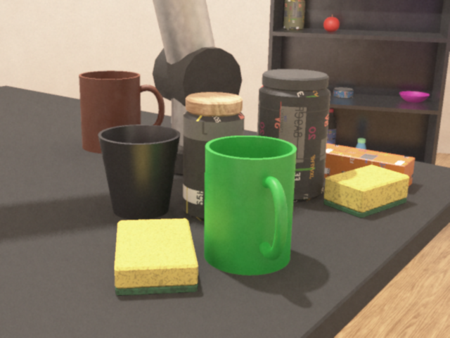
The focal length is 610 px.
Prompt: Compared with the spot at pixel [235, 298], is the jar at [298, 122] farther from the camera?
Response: Yes

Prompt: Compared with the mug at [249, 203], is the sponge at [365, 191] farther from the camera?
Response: Yes

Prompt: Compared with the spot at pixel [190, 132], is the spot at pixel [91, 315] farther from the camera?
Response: No

